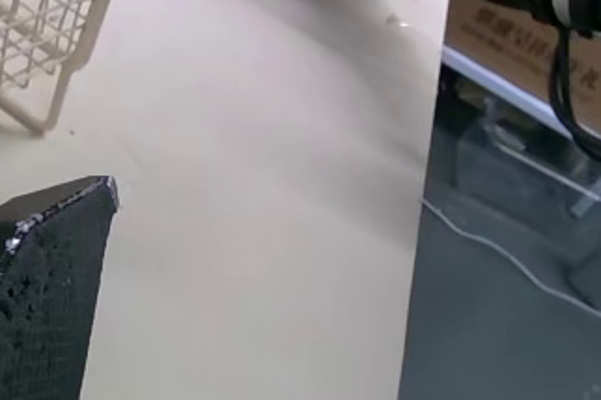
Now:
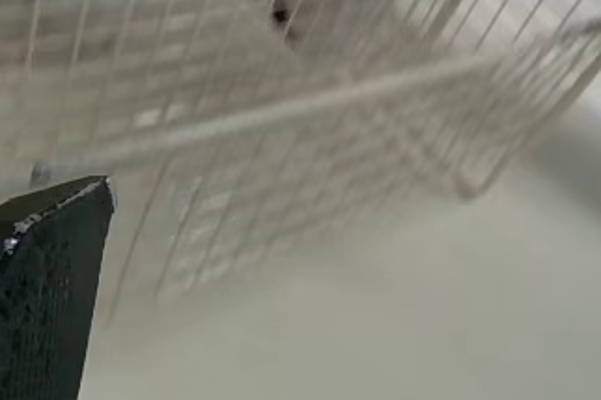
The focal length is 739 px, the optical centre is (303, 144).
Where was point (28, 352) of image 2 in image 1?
on the gripper
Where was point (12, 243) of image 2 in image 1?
on the gripper
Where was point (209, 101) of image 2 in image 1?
out of view
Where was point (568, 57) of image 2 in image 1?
out of view
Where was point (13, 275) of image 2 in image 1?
on the gripper
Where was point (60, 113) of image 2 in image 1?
out of view
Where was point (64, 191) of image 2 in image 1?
on the gripper
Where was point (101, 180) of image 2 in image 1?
on the gripper
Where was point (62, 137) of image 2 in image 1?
out of view
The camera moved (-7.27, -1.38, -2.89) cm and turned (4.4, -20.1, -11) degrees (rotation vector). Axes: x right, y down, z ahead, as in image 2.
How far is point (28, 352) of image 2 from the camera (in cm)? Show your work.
Match in image 1: it moves with the camera, so can't triangulate
Estimated depth ≈ 7.1 cm
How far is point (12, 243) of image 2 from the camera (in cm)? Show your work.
Match in image 1: it moves with the camera, so can't triangulate
Estimated depth ≈ 7.1 cm
